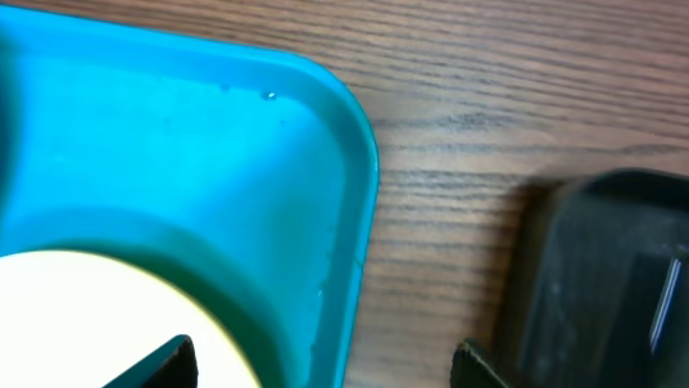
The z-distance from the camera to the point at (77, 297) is 7.0 in.
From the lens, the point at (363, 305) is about 7.3 in away.
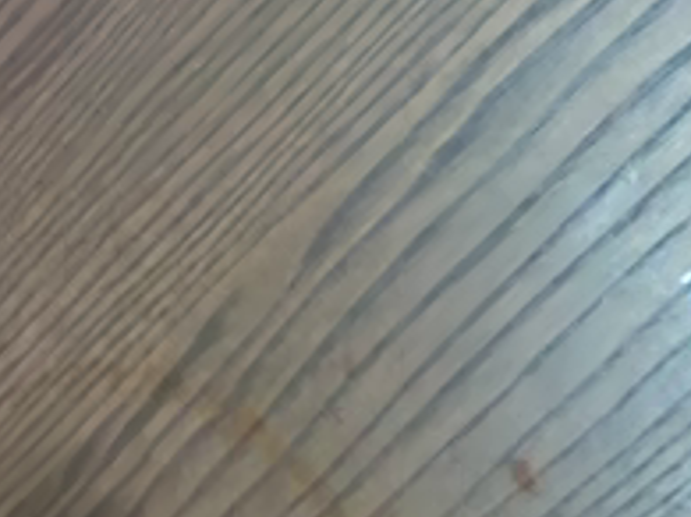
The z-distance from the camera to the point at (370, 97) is 11.4 in.
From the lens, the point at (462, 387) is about 11.4 in away.
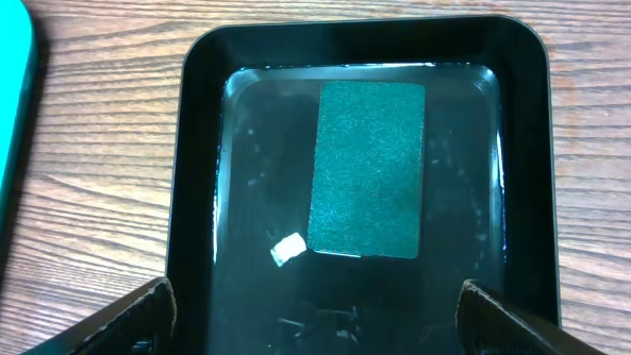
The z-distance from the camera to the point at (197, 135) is 8.0 in.
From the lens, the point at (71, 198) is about 9.3 in away.
